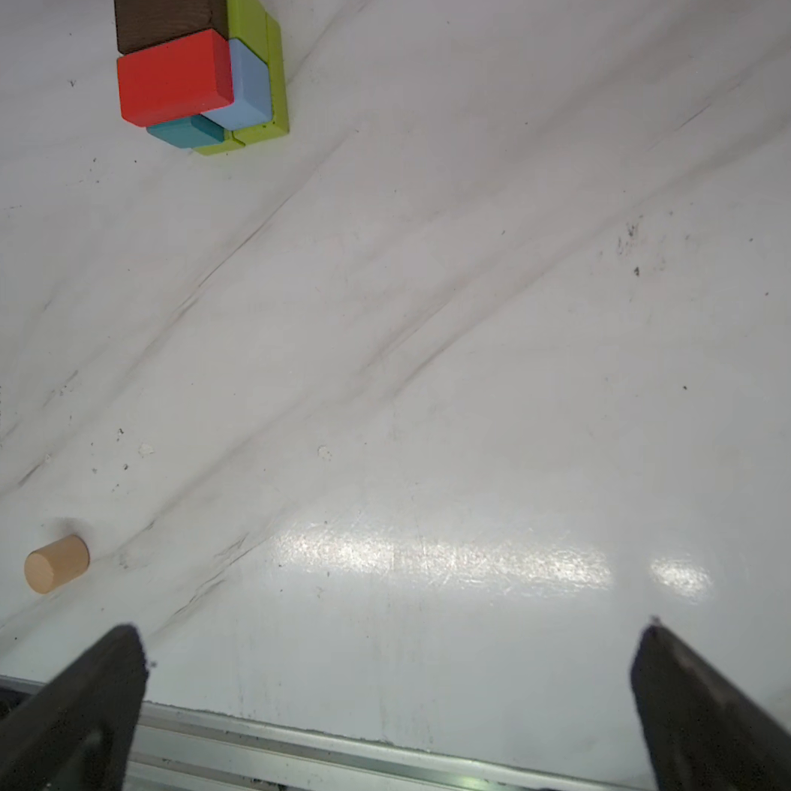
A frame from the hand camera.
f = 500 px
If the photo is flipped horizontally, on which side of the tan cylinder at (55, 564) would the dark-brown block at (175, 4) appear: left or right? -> left
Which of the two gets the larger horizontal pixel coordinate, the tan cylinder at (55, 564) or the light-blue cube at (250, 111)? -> the light-blue cube
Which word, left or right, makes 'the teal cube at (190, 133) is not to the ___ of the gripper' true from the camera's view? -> right
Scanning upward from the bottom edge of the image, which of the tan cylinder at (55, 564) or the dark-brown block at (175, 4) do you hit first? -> the tan cylinder
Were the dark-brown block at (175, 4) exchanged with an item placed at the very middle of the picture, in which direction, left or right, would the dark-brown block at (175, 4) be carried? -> right
